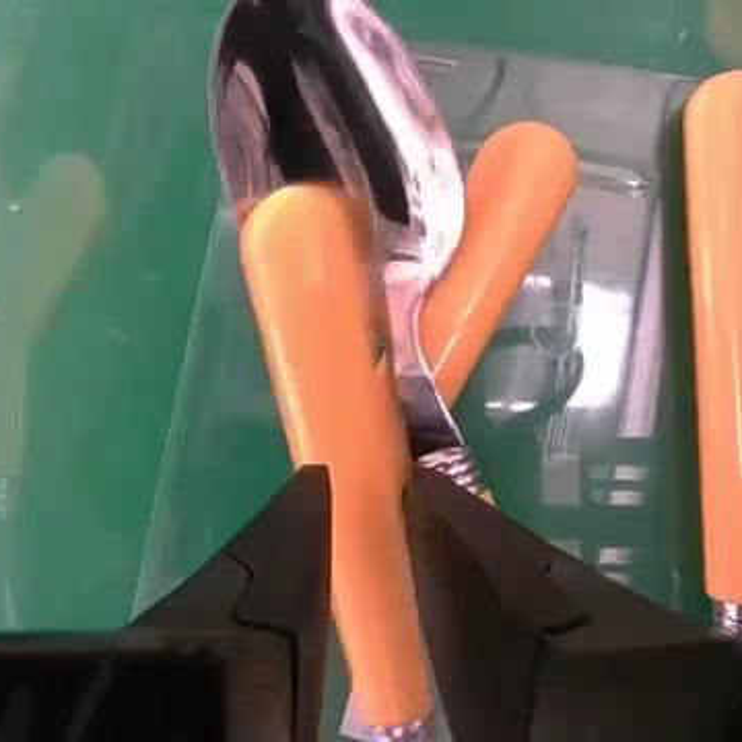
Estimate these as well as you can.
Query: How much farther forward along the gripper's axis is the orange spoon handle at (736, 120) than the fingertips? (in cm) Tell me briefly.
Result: 2.9 cm in the pointing direction.
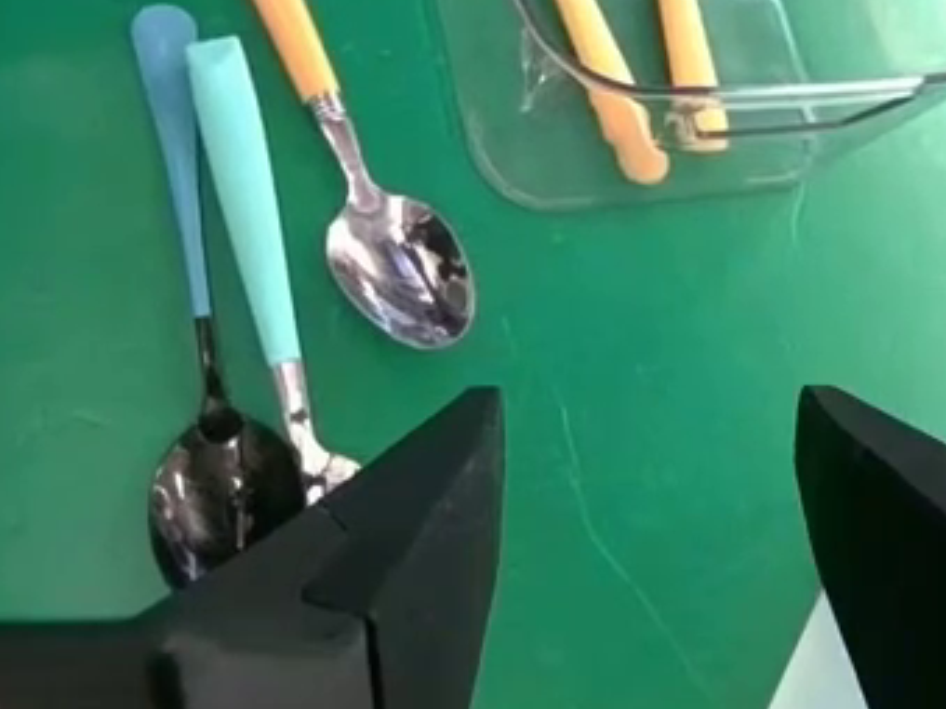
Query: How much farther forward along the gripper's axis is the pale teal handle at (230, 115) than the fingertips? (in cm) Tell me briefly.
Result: 19.2 cm in the pointing direction.
